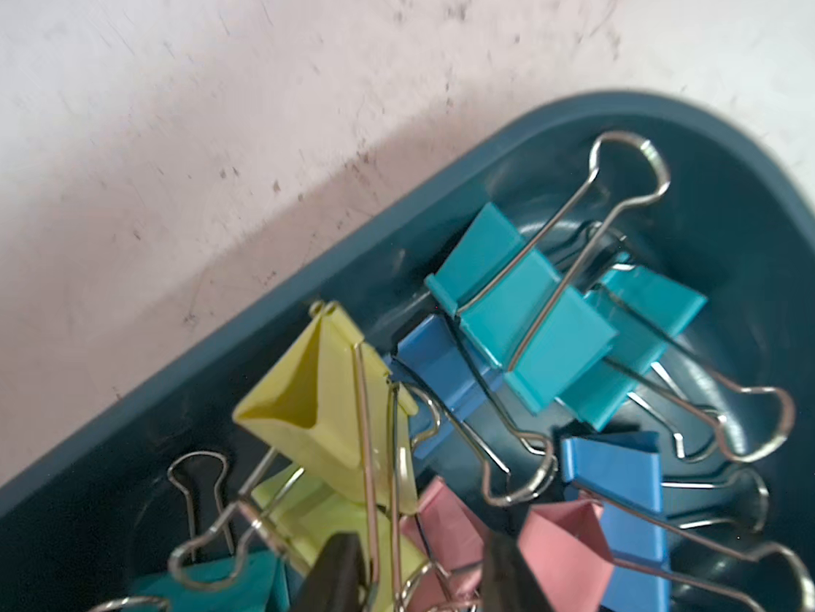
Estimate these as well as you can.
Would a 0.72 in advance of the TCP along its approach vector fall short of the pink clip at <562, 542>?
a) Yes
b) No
a

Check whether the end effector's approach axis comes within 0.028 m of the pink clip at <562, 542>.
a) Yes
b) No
b

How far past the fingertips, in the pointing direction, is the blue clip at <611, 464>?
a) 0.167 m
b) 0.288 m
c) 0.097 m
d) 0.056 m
d

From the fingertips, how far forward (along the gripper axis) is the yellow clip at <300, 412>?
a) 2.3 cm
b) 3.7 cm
b

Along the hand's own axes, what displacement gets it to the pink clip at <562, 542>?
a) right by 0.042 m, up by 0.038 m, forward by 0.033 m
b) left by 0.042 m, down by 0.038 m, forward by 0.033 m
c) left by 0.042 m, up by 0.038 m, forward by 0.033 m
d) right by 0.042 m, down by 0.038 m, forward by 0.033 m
d

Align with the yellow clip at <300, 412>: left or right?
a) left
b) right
a

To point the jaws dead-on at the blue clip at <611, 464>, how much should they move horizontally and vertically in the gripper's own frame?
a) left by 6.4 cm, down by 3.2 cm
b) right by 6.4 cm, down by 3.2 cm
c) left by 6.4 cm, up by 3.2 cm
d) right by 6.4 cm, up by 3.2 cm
b

